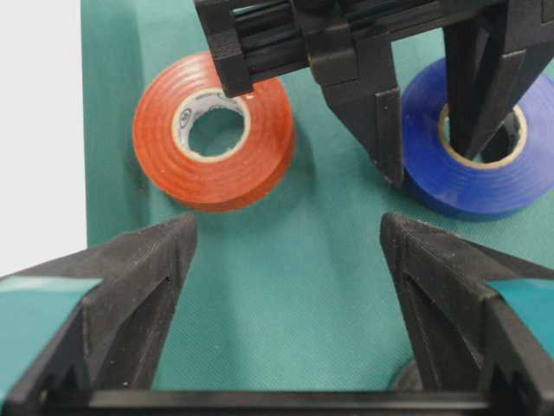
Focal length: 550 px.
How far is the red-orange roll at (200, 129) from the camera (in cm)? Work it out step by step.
True size ≈ 7.5 cm
Edge pixels: (139, 106), (289, 164)
Apparent size = √((289 - 139)² + (164 - 106)²) = 161 px
Distance = focal length × true size / apparent size = 550 × 7.5 / 161 = 25.6 cm
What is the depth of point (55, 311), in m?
0.085
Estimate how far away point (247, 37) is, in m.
0.185
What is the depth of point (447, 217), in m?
0.246
